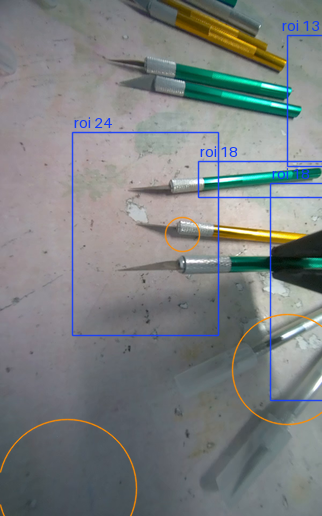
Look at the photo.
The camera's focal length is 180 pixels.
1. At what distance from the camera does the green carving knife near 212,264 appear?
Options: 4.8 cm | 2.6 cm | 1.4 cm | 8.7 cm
8.7 cm
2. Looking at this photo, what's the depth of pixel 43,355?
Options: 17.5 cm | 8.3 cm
8.3 cm
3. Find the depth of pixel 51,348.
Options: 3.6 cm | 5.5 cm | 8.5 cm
8.5 cm
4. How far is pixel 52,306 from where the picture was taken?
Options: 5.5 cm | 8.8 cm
8.8 cm
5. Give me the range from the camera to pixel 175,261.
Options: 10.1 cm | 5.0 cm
10.1 cm
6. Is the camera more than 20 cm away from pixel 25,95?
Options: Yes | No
No
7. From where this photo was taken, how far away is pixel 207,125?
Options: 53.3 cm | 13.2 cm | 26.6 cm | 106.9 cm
13.2 cm
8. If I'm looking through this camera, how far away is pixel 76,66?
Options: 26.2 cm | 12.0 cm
12.0 cm
